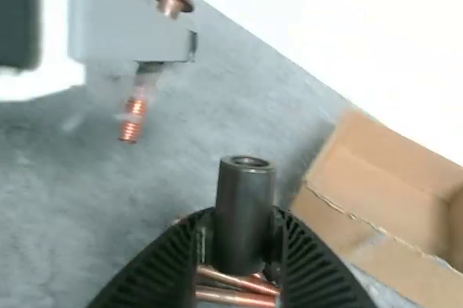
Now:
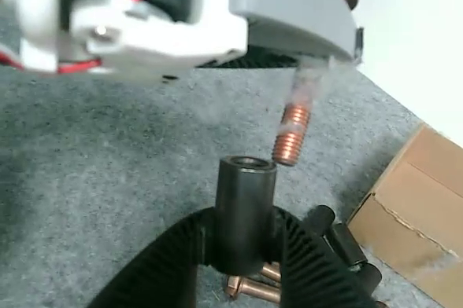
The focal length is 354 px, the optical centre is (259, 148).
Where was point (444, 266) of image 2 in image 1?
[376, 244]
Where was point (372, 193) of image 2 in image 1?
[304, 180]
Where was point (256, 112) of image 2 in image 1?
[187, 110]
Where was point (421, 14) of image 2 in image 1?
[343, 1]
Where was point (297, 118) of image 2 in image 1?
moved
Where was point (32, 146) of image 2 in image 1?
out of view
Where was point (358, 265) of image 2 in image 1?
hidden
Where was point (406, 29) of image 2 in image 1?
[331, 17]
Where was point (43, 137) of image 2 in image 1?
out of view
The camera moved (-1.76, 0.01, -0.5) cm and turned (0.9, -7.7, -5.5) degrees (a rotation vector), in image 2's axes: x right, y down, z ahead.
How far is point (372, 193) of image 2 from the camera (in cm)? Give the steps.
Match in image 1: (304, 180)
Lens distortion: small
Corrected for the turn = (304, 180) rotated by (-0.9, 7.7, 5.5) degrees = (350, 193)
Shift in x = 350 − 372 = -22 px
Pixels from centre = 350 − 259 = 91 px
Depth = (focal length × move right − pixels from centre × move ahead) ÷ shift = (354 × (-1.76) − 91 × (-0.5)) ÷ (-22) = (-623.04 − (-45.5)) ÷ (-22) = -577.54 ÷ (-22) = 26.3 cm
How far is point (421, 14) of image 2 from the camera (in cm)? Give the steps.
Match in image 1: (343, 1)
Lens distortion: small
Corrected for the turn = (343, 1) rotated by (-0.9, 7.7, 5.5) degrees = (409, 12)
Shift in x = 409 − 421 = -12 px
Pixels from centre = 409 − 259 = 150 px
Depth = (focal length × move right − pixels from centre × move ahead) ÷ shift = (354 × (-1.76) − 150 × (-0.5)) ÷ (-12) = (-623.04 − (-75)) ÷ (-12) = -548.04 ÷ (-12) = 45.7 cm
